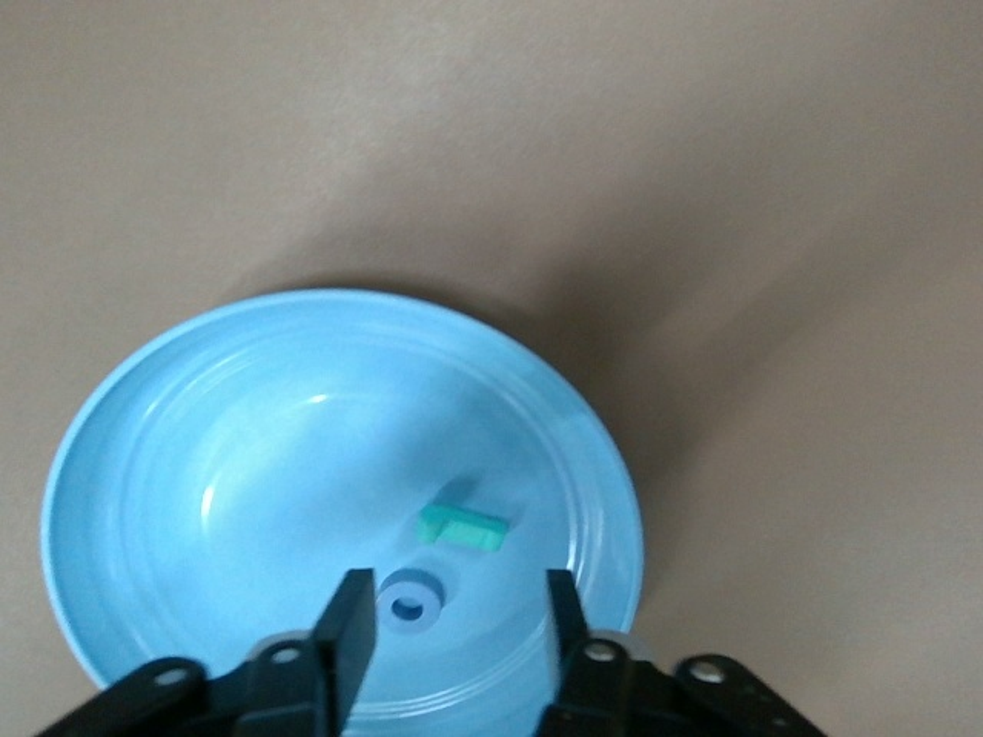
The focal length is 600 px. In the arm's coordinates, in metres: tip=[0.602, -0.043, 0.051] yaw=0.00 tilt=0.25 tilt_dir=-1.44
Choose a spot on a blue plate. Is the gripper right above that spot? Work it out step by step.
Blue plate: at (185, 399)
Going straight down, the gripper lands at: (462, 503)
Error right in the image ~ -0.089 m
Error up in the image ~ 0.044 m
Image right, in the arm's axes = (cos(yaw), sin(yaw)) = (cos(0.00), sin(0.00)) = (1.000, 0.000)
Image up, in the arm's axes = (-sin(yaw), cos(yaw)) = (0.000, 1.000)
Move = error right * image right + error up * image up = -0.089 * (1.000, 0.000) + 0.044 * (0.000, 1.000) = (-0.089, 0.044) m
Goal = tip + move = (0.602, -0.043) + (-0.089, 0.044) = (0.513, 0.001) m
Length of the move = sqrt((-0.089)**2 + 0.044**2) = 0.099 m
Lined up (within 0.02 m)? 0.099 >= 0.02, so no
